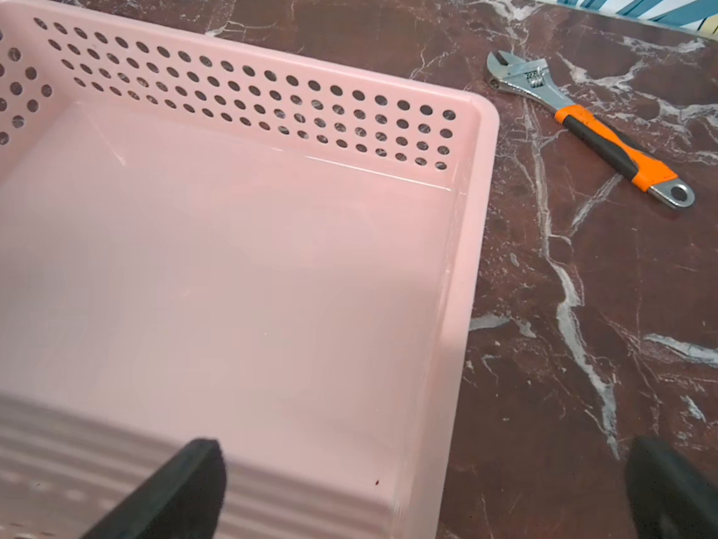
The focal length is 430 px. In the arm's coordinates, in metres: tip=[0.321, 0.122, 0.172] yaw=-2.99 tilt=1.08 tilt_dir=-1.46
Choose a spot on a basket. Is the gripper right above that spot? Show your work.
Basket: at (152, 240)
Where the gripper would land: (408, 489)
Error right in the image ≈ -0.173 m
Error up in the image ≈ 0.135 m
Image right, in the arm's axes = (cos(yaw), sin(yaw)) = (cos(-2.99), sin(-2.99)) = (-0.989, -0.151)
Image up, in the arm's axes = (-sin(yaw), cos(yaw)) = (0.151, -0.989)
Move = error right × image right + error up × image up = -0.173 × (-0.989, -0.151) + 0.135 × (0.151, -0.989) = (0.191, -0.107) m
Target = tip + move = (0.321, 0.122) + (0.191, -0.107) = (0.512, 0.015) m
Distance to move = √(0.191² + (-0.107)²) = 0.219 m
Lined up (within 0.02 m)? 0.219 ≥ 0.02, so no
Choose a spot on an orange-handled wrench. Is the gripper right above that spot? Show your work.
Orange-handled wrench: at (517, 76)
Where the gripper would land: (408, 489)
Error right in the image ≈ 0.088 m
Error up in the image ≈ 0.298 m
Image right, in the arm's axes = (cos(yaw), sin(yaw)) = (cos(-2.99), sin(-2.99)) = (-0.989, -0.151)
Image up, in the arm's axes = (-sin(yaw), cos(yaw)) = (0.151, -0.989)
Move = error right × image right + error up × image up = 0.088 × (-0.989, -0.151) + 0.298 × (0.151, -0.989) = (-0.042, -0.308) m
Target = tip + move = (0.321, 0.122) + (-0.042, -0.308) = (0.279, -0.186) m
Distance to move = √((-0.042)² + (-0.308)²) = 0.311 m
Lined up (within 0.02 m)? 0.311 ≥ 0.02, so no
